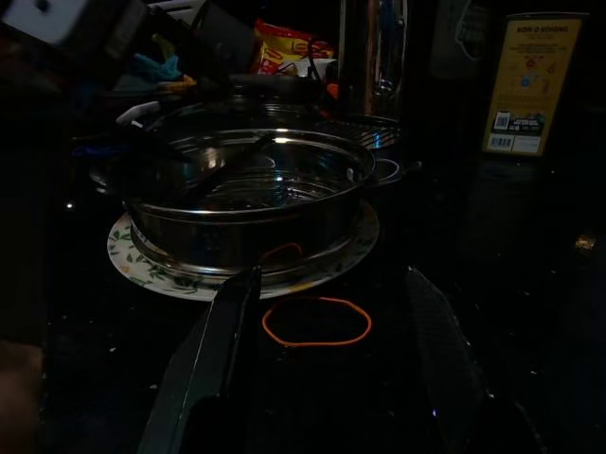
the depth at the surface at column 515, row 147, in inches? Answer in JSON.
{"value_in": 17.2}

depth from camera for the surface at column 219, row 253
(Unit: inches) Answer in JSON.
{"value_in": 8.0}

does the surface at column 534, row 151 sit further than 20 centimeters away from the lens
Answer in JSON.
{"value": true}

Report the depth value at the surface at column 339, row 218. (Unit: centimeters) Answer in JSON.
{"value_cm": 22.0}

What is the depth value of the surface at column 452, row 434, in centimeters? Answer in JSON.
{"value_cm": 7.4}

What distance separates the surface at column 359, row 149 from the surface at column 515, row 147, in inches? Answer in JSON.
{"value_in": 10.3}

